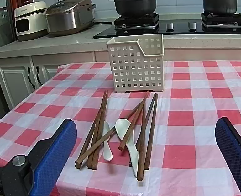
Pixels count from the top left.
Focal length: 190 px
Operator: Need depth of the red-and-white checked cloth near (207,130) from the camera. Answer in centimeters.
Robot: 36.2 centimeters, roughly.
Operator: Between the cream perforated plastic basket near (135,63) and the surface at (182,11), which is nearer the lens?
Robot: Closer: the cream perforated plastic basket near (135,63)
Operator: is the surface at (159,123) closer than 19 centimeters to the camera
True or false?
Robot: False.
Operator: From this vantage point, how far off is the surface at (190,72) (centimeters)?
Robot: Estimated at 62.3 centimeters.
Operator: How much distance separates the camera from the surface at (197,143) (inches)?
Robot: The depth is 13.2 inches.
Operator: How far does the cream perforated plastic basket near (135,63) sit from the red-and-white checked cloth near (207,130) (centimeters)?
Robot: It comes to 25.4 centimeters.
